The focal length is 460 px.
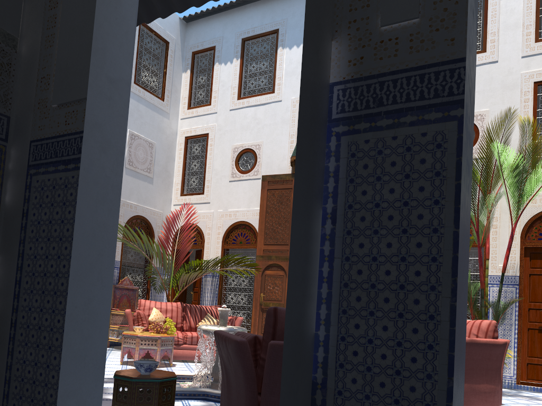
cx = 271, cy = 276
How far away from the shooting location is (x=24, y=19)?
5.67ft

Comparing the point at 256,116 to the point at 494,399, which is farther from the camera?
the point at 256,116

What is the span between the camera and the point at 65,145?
1523mm

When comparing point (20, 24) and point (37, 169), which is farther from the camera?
point (20, 24)

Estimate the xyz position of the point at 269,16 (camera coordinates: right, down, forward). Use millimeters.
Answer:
(-20, -3846, 6849)

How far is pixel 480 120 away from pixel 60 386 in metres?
5.43

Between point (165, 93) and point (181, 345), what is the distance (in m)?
4.19

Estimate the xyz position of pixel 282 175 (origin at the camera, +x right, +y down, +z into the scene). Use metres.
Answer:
(0.16, -1.39, 6.38)

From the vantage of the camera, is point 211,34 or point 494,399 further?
point 211,34

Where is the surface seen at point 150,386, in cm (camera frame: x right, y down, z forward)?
(-54, 49, 207)

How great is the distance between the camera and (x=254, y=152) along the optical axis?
6751 millimetres

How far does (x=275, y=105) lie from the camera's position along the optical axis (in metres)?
6.65

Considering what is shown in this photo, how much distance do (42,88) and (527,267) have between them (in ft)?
16.0

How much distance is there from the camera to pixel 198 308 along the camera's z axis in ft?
19.0

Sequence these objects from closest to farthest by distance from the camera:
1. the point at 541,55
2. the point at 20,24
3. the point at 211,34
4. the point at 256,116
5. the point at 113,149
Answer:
the point at 113,149
the point at 20,24
the point at 541,55
the point at 256,116
the point at 211,34

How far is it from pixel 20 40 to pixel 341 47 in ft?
4.32

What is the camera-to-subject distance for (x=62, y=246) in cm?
148

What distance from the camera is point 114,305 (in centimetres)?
633

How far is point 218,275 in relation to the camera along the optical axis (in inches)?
270

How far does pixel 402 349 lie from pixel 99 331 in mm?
842

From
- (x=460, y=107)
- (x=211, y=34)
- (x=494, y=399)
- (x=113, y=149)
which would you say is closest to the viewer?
(x=460, y=107)

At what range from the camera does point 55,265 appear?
1.49m

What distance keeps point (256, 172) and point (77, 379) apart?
18.8 ft
